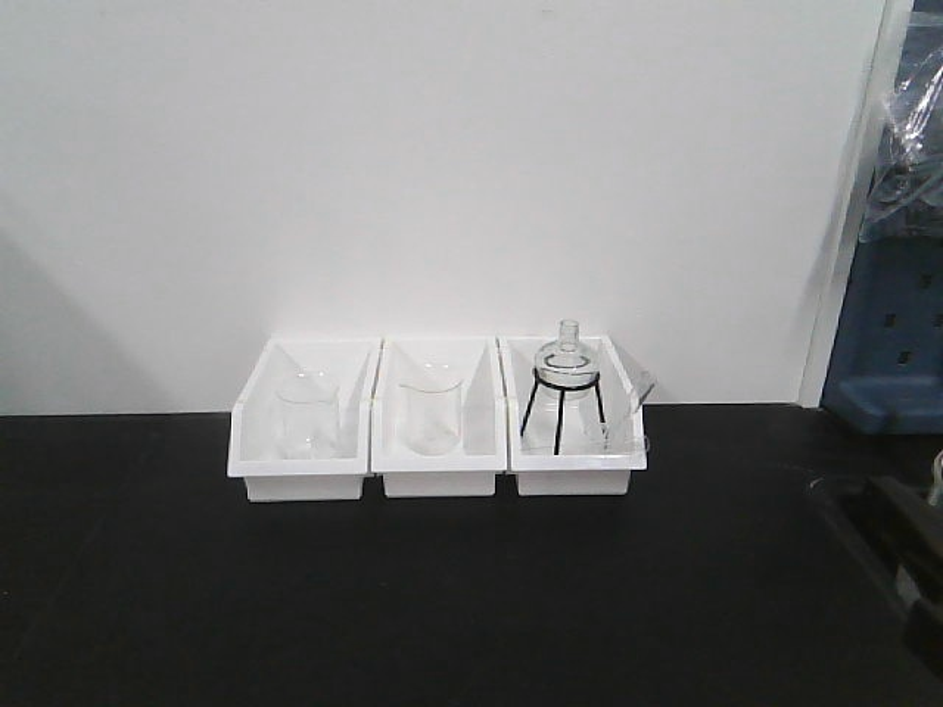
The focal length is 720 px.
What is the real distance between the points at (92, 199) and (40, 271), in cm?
12.4
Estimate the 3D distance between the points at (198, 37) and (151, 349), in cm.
41.3
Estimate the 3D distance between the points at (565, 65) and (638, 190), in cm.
18.1
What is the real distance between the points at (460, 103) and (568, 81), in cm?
13.2
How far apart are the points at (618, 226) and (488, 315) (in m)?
0.209
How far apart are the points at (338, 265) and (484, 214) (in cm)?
20.2
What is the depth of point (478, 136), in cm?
89.2
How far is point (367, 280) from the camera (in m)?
0.966
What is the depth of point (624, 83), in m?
0.876
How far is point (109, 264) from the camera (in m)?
0.945
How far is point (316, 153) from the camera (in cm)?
89.5
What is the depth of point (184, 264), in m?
0.950
